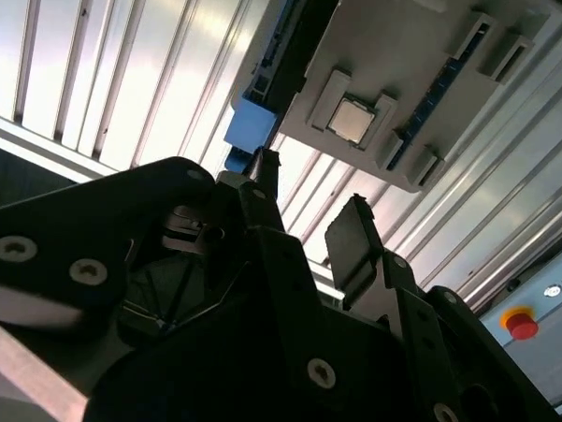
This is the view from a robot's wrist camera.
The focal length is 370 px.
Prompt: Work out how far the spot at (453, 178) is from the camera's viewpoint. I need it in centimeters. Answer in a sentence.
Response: Looking through the camera, the spot at (453, 178) is about 37.7 centimeters away.

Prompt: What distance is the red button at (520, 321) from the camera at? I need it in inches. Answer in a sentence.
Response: The red button at (520, 321) sits 15.7 inches from the camera.

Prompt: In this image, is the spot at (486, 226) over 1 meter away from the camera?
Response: no

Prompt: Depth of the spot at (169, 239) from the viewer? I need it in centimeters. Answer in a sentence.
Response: Looking through the camera, the spot at (169, 239) is about 10.2 centimeters away.

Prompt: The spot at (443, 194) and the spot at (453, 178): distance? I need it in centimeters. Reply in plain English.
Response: Straight-line distance, the spot at (443, 194) to the spot at (453, 178): 2.0 centimeters.

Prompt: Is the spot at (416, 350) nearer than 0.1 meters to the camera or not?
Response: yes

